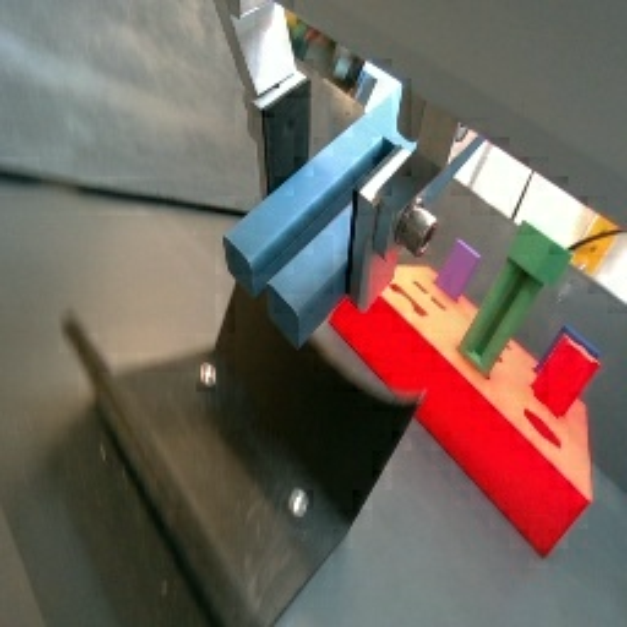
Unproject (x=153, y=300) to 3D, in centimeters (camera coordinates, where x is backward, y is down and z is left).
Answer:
(-26.5, -0.7, 10.7)

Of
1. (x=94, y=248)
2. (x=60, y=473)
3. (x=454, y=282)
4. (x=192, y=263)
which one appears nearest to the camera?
(x=60, y=473)

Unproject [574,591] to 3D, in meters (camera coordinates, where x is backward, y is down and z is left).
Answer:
(-0.278, 0.153, -0.196)

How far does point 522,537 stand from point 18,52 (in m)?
0.48

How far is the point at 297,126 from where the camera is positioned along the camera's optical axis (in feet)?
0.45

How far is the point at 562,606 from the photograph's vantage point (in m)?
0.26

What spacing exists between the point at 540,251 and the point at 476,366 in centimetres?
8.8

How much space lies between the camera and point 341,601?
18.0 cm

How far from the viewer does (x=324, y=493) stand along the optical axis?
209 millimetres

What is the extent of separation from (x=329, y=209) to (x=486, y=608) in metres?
0.20

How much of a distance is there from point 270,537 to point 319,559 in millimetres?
25

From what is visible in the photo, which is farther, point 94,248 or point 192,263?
point 192,263

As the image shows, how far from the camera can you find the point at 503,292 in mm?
323

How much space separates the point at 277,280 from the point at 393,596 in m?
0.15

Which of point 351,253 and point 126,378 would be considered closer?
point 351,253

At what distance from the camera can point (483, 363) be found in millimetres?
334

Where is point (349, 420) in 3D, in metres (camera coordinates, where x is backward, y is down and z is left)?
(-0.199, 0.041, -0.022)

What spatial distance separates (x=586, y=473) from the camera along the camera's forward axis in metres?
0.30

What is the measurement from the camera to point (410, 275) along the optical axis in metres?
0.46

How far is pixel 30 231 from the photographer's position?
0.822ft

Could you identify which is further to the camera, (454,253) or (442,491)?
(454,253)

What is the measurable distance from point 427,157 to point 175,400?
157mm

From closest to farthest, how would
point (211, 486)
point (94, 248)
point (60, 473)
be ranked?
point (60, 473) → point (211, 486) → point (94, 248)
